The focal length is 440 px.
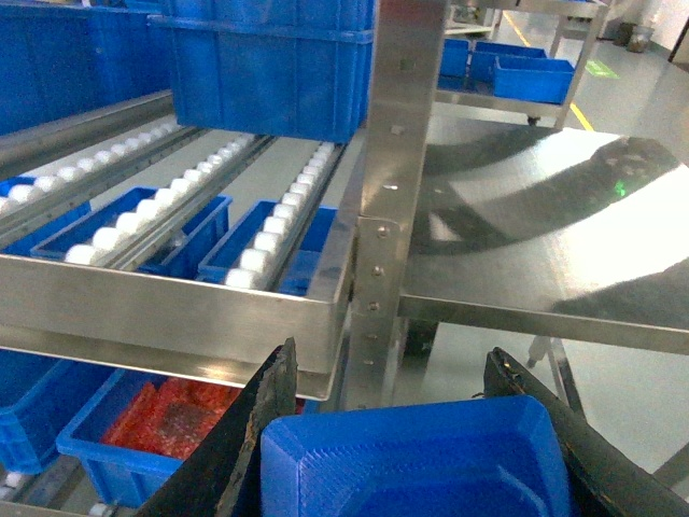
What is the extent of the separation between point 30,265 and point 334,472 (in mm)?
339

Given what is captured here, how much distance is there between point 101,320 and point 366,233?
231mm

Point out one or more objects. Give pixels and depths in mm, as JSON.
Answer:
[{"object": "blue bin", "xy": [102, 458], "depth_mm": 611}, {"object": "big blue crate", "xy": [269, 65], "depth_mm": 680}]

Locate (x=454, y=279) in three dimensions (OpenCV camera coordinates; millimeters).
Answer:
(121, 12, 531)

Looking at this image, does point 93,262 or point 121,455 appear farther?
point 121,455

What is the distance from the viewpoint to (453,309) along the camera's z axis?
504 mm

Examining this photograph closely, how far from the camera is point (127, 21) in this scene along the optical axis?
0.799 meters

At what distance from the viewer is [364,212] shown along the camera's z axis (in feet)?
1.317

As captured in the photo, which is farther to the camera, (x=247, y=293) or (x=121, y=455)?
(x=121, y=455)

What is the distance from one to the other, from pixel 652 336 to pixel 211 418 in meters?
0.674

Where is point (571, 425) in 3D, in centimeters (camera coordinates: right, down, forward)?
(3.5, 2.5, 7.0)

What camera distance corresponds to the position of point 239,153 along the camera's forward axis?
68.6 centimetres

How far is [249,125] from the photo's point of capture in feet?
2.437

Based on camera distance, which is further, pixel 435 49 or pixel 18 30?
pixel 18 30

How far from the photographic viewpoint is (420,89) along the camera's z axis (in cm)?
32.5

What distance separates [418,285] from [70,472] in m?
0.674

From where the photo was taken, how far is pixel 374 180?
0.378 metres

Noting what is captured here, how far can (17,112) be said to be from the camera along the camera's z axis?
614 millimetres
